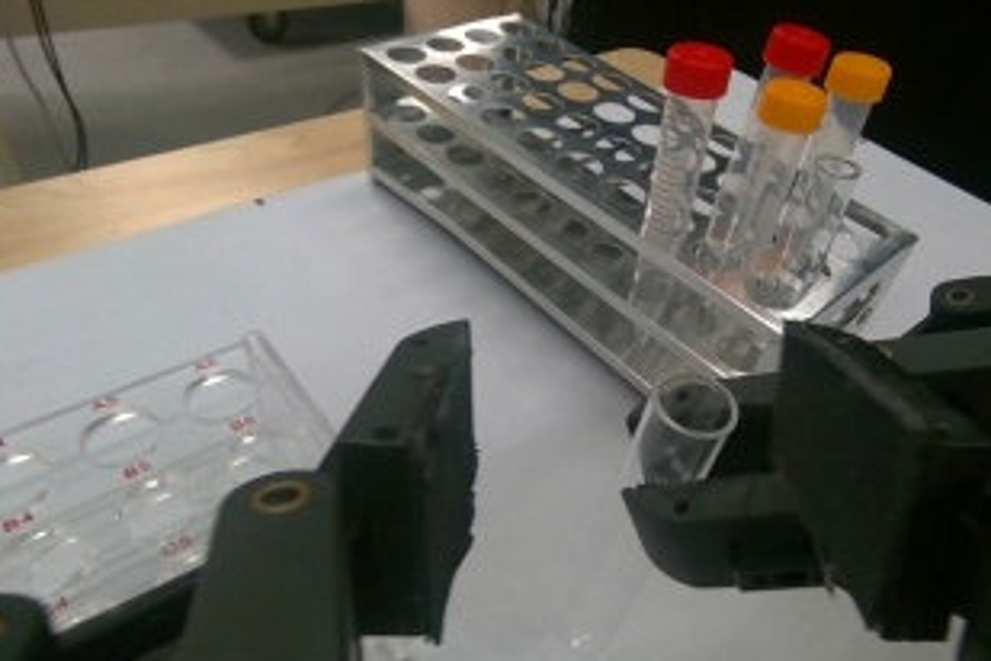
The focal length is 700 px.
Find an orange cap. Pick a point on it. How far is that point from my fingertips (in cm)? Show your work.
Where the fingertips would meet: pixel (616, 378), depth ≈ 11.2 cm
Orange cap: pixel (793, 101), depth ≈ 22.2 cm
Ahead = object depth − fingertip depth = 22.2 − 11.2 = 11.0 cm
Right of the fingertips ≈ 6.7 cm
Down from the fingertips ≈ -8.7 cm
Straight-line distance = √(ahead² + right² + down²) = √(11.0² + 6.7² + (-8.7)²) = 15.5 cm
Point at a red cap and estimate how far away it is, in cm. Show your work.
Location: (697, 68)
Edges: (665, 70), (729, 70)
Apparent size = 729 − 665 = 64 px
Real size ≈ 2.0 cm
Depth = focal length × real size ÷ apparent size = 700 × 2.0 ÷ 64 = 21.9 cm
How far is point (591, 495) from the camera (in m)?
0.258
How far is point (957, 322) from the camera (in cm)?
13.8
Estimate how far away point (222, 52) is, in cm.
201.5
